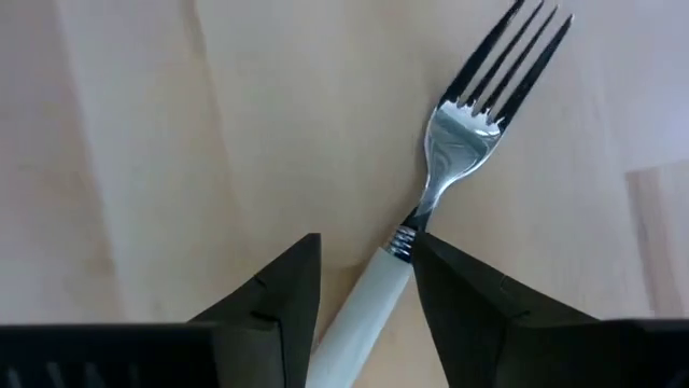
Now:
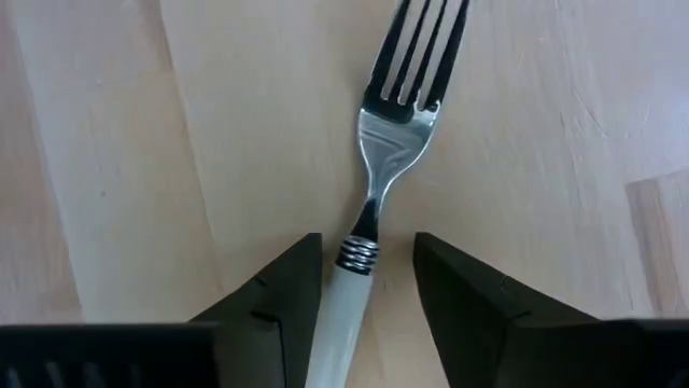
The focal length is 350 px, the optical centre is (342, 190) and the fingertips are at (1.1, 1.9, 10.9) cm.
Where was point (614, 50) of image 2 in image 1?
[617, 52]
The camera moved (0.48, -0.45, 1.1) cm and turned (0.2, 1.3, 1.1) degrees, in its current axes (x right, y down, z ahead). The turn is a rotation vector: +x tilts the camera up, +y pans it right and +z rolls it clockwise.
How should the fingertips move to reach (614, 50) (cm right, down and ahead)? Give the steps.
Same point in image 1: (617, 52)
Lens distortion: small
Corrected for the turn = (617, 52) rotated by (-0.2, -1.3, -1.1) degrees = (601, 51)
Parallax in x = 601 - 614 = -13 px
Pixels from centre = 601 - 342 = 259 px
Depth = (focal length * move right - pixels from centre * move ahead) / parallax = (350 * 0.48 - 259 * 1.1) / (-13) = (168 - 284.9) / (-13) = -116.9 / (-13) = 9.0 cm
Right of the camera = (x - centre x) * depth / focal length = (614 - 342) * 9.0 / 350 = 7.0 cm
Down from the camera = (y - centre y) * depth / focal length = (50 - 190) * 9.0 / 350 = -3.6 cm
Offset = (right, down, depth) - fingertips = (7.0, -3.6, 9.0) - (1.1, 1.9, 10.9) = (5.9, -5.5, -1.9) cm
Is that point where the fingertips would close? no
